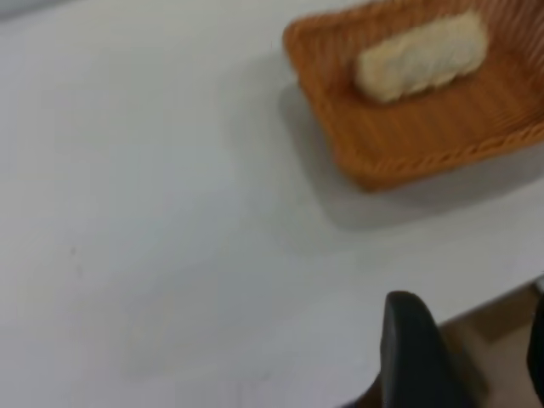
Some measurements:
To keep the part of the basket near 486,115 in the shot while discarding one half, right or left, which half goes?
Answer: left
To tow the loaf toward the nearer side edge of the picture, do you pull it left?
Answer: no
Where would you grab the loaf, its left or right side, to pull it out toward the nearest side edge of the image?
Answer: right
